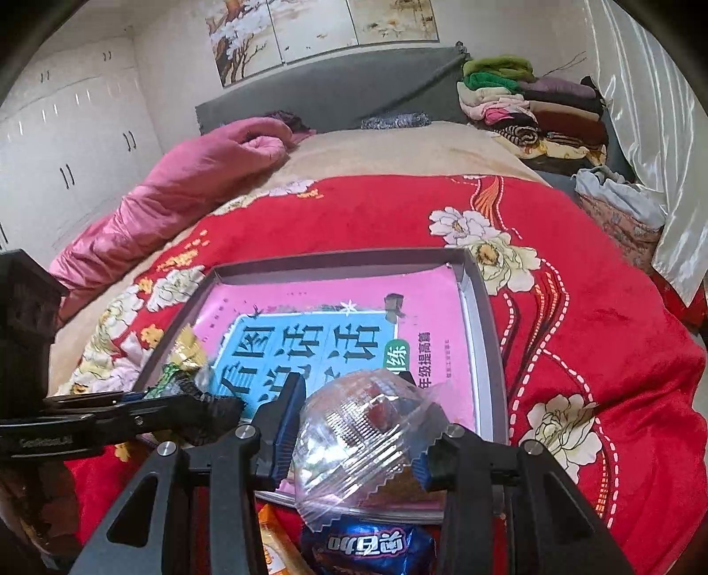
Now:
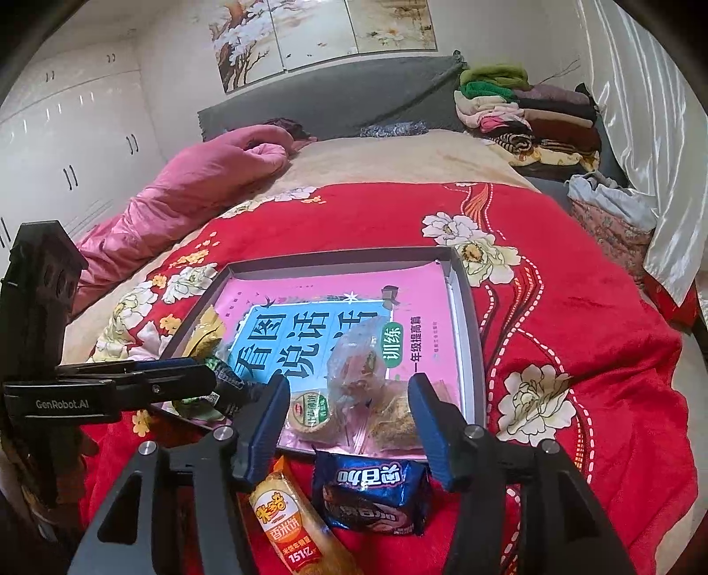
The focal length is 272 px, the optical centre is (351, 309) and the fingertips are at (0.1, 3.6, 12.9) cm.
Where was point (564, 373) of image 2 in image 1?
[593, 401]
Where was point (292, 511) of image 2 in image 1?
[278, 567]
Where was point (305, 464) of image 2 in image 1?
[293, 514]
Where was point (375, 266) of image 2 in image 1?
[377, 269]
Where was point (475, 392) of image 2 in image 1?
[495, 426]
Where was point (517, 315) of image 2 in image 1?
[542, 332]
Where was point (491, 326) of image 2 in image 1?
[512, 345]
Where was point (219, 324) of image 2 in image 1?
[198, 348]
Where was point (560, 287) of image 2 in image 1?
[585, 297]
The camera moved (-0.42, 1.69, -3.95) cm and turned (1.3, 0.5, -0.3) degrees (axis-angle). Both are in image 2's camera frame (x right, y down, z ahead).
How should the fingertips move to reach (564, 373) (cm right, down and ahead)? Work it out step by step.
Match in image 1: (593, 401)
Lens distortion: too large to triangulate
Depth ≈ 16.4 cm
Right of the camera ≈ 17.2 cm
Down from the camera ≈ 5.1 cm
From the fingertips = (right, down, depth) - fingertips = (17.2, 5.1, 16.4) - (0.1, 3.6, 12.9) = (17.1, 1.5, 3.5) cm
Between the fingers? no
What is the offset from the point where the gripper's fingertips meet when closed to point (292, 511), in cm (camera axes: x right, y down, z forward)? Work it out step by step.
Match in image 1: (278, 567)
Lens distortion: too large to triangulate
Depth ≈ 12.7 cm
Right of the camera ≈ -3.5 cm
Down from the camera ≈ 12.1 cm
From the fingertips = (right, down, depth) - fingertips = (-3.5, 12.1, 12.7) - (0.1, 3.6, 12.9) = (-3.6, 8.5, -0.2) cm
Between the fingers? no
